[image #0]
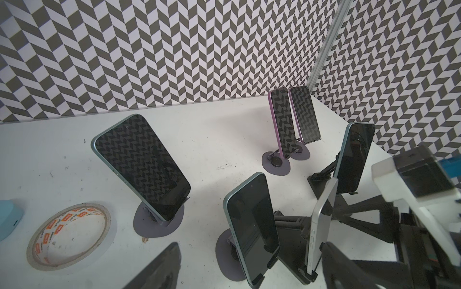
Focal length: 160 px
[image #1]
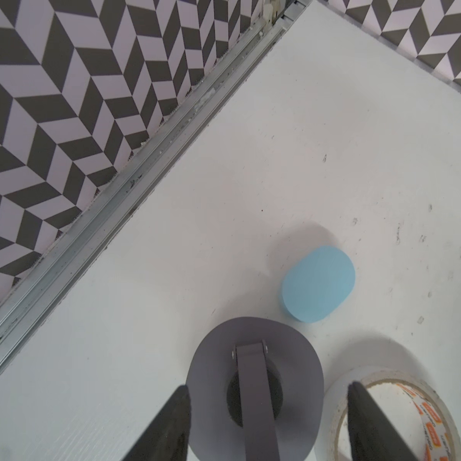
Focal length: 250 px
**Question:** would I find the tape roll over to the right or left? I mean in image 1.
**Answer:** right

